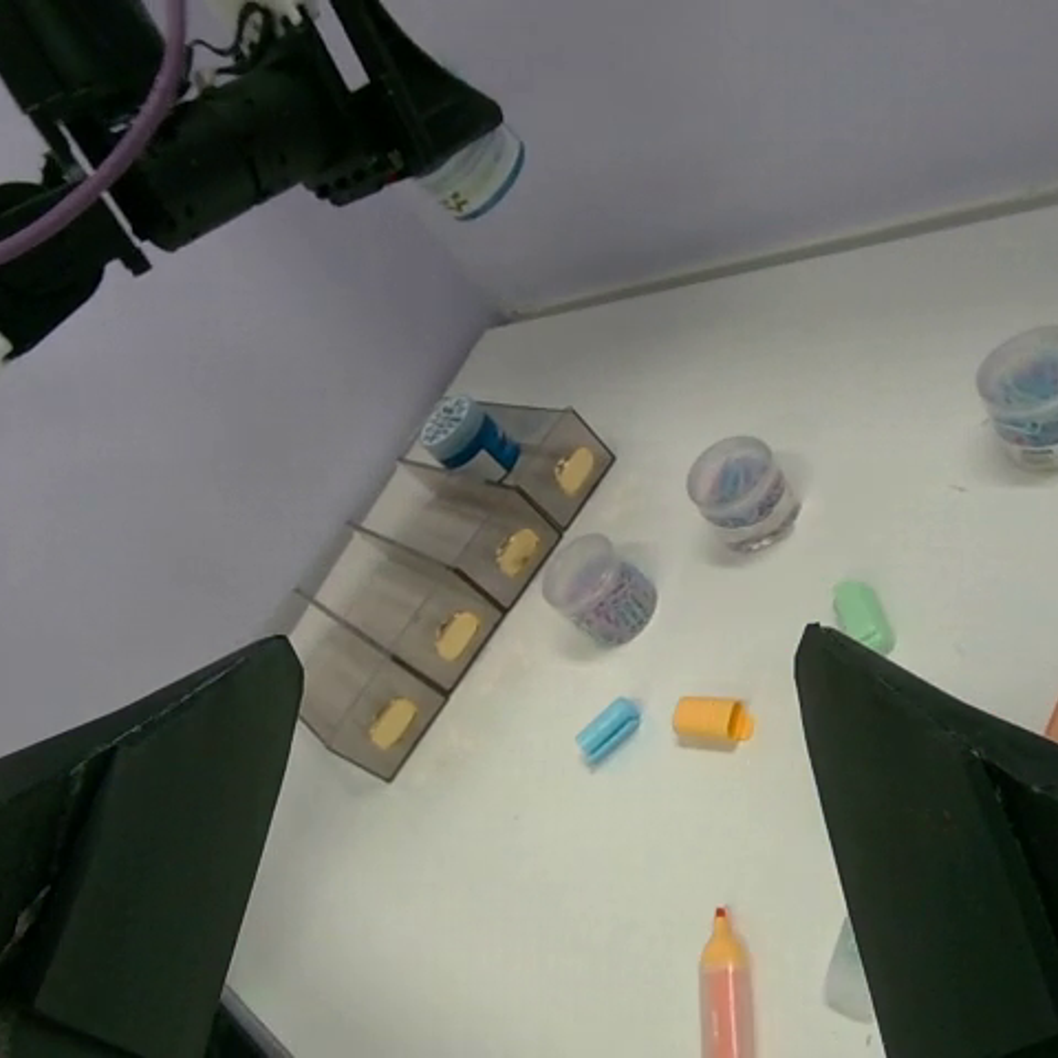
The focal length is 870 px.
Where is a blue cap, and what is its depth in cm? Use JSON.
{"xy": [613, 726], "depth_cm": 53.0}
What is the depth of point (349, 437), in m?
0.95
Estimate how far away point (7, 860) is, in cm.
7.3
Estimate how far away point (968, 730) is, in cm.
9.5
